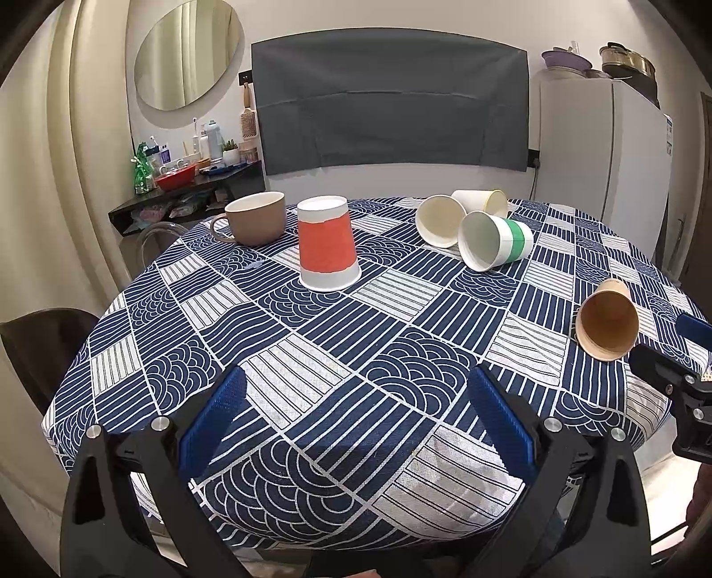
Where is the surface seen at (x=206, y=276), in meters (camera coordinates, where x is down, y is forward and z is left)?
(-0.019, 0.345, 0.209)

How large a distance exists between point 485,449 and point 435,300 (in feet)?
0.54

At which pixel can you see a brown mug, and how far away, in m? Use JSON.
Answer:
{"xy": [256, 218], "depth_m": 0.375}

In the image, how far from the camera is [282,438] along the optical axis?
158mm

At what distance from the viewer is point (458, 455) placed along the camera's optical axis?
14.0cm

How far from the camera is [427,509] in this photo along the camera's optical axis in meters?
0.11

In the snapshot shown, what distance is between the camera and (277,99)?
2.832 ft

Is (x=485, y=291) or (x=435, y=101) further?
(x=435, y=101)

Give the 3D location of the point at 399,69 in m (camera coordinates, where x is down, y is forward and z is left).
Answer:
(-0.851, 0.797, -0.171)

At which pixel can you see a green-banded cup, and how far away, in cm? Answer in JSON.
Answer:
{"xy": [494, 240], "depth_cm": 29.7}

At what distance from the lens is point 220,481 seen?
126mm

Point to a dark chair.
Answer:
[40,347]

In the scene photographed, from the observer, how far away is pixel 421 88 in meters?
0.84

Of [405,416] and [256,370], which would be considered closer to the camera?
[405,416]

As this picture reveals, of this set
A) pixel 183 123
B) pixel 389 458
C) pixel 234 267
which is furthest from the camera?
pixel 183 123

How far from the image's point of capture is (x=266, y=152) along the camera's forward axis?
987mm

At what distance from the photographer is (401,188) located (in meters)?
1.07

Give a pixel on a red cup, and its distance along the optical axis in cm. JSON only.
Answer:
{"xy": [327, 245], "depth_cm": 27.7}

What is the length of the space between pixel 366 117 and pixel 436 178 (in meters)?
0.39

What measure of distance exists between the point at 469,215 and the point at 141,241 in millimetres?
1031

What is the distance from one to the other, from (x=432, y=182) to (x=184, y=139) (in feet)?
3.59

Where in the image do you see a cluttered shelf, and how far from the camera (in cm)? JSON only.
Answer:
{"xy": [178, 191], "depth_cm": 79.0}
